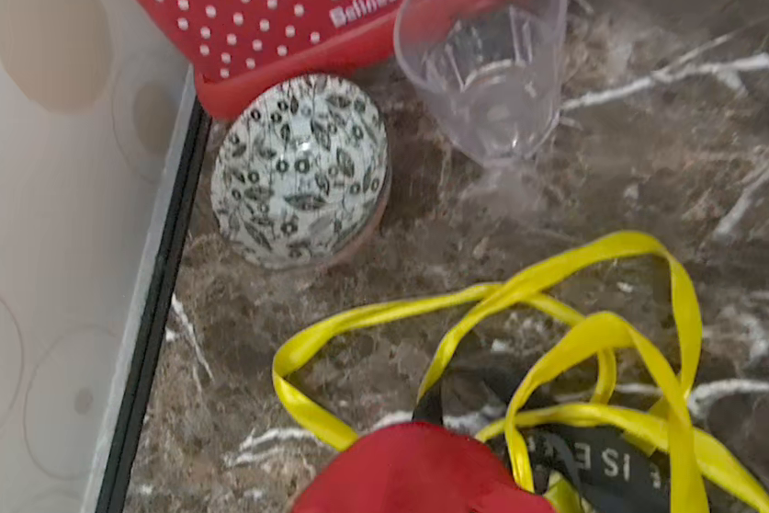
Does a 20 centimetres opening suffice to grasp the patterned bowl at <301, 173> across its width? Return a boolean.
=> true
